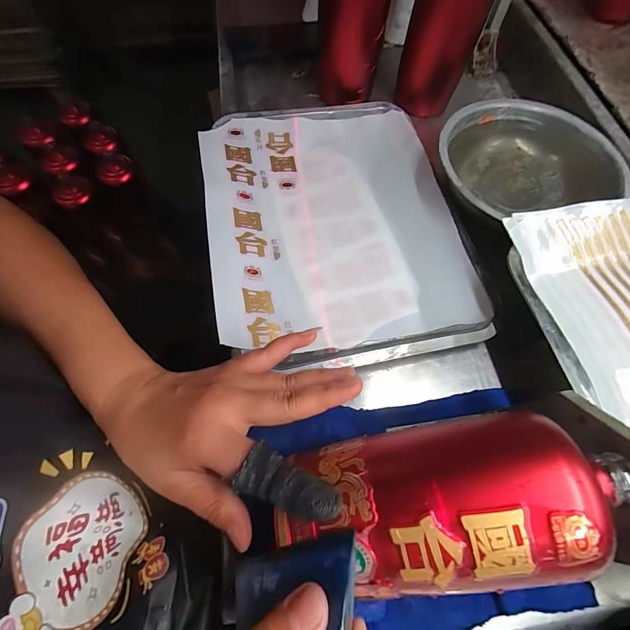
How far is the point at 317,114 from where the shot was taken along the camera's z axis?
0.44 metres

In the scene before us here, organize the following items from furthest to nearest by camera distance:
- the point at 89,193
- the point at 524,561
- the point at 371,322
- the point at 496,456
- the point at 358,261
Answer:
the point at 89,193
the point at 358,261
the point at 371,322
the point at 496,456
the point at 524,561

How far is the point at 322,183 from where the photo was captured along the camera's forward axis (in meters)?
0.41

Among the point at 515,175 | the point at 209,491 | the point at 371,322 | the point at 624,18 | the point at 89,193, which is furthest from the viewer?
the point at 89,193

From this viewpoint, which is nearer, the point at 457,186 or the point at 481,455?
the point at 481,455

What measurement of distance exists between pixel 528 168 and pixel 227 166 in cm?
36.2

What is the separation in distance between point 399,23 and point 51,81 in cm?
156.5

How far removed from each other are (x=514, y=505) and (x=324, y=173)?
0.38 m

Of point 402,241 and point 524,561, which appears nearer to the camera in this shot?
point 524,561

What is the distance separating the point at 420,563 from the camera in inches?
6.33

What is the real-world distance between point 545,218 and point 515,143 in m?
0.17

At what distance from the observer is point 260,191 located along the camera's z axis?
395 mm

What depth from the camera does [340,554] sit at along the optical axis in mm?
156

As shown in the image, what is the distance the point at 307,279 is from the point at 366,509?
9.11 inches

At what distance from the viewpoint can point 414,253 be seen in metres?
0.37

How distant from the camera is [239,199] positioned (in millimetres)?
376

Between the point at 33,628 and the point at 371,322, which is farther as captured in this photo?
the point at 371,322

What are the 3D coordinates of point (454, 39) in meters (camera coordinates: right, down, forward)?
(0.164, -0.325, 0.399)

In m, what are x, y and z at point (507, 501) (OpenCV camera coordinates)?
(0.090, 0.087, 0.159)

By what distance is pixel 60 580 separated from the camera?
0.19 m

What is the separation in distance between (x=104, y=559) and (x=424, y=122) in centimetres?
57.2

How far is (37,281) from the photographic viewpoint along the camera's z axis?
0.881 ft

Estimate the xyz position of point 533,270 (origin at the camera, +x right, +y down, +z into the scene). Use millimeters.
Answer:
(195, -40, 303)
